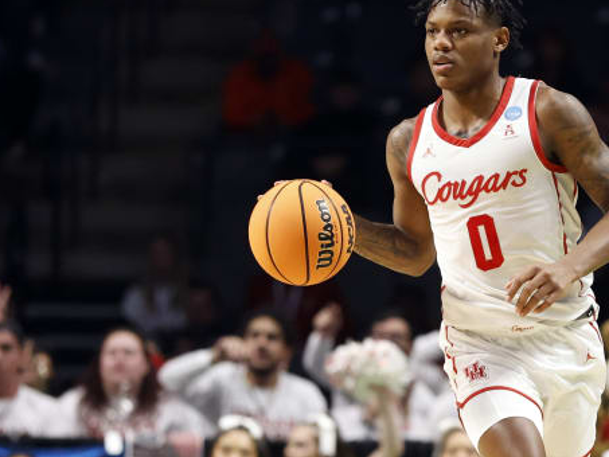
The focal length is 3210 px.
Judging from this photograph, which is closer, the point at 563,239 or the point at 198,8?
the point at 563,239

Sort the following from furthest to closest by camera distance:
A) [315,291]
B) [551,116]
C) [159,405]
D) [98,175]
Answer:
1. [98,175]
2. [315,291]
3. [159,405]
4. [551,116]

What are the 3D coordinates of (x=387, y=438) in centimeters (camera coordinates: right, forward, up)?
(41, 1570, -103)

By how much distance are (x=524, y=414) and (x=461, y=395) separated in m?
0.42

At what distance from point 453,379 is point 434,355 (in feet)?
26.5

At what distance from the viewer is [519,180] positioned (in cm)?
981

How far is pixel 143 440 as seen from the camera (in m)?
15.7

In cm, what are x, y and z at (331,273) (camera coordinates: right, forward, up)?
(8, 1007, -14)

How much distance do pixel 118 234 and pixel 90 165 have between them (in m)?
0.56

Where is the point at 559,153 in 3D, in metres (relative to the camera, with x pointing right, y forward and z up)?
(0.78, 9.80, 0.23)

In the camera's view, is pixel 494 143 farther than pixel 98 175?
No

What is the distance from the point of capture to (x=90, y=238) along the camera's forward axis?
24.3 metres

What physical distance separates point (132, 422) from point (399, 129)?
658cm

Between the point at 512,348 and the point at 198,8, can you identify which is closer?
the point at 512,348

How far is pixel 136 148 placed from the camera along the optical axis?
25.6m

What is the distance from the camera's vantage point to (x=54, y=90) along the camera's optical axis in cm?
2610

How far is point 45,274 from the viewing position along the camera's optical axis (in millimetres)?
23537

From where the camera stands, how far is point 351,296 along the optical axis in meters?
21.2

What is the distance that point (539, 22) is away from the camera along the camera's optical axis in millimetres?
23800

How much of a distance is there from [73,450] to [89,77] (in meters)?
10.7

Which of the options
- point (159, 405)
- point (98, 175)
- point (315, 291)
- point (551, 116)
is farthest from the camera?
point (98, 175)

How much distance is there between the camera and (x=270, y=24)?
997 inches

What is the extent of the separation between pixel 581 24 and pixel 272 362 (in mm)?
7962
